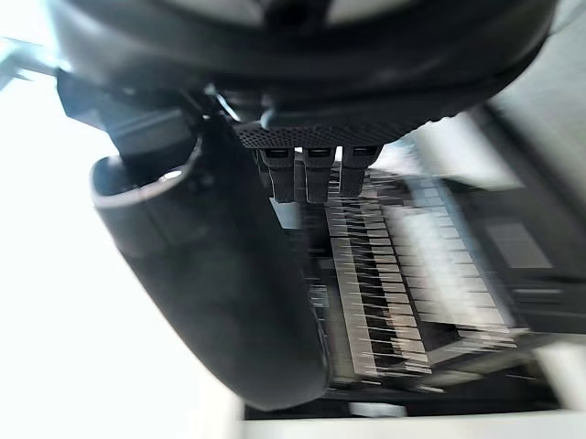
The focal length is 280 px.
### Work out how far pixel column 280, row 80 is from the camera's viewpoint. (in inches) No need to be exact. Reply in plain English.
Pixel column 280, row 80 sits 2 in from the camera.

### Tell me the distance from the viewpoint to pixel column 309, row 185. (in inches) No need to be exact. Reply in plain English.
Along the camera's viewing axis, pixel column 309, row 185 is 6 in out.

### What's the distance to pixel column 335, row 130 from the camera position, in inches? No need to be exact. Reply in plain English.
The range from the camera to pixel column 335, row 130 is 3 in.

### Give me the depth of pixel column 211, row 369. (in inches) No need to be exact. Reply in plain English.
The photo places pixel column 211, row 369 at a depth of 3 in.

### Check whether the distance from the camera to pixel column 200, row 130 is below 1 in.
No.

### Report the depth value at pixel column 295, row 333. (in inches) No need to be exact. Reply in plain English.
The distance between the camera and pixel column 295, row 333 comes out to 3 in.

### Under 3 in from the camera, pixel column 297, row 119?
Yes.

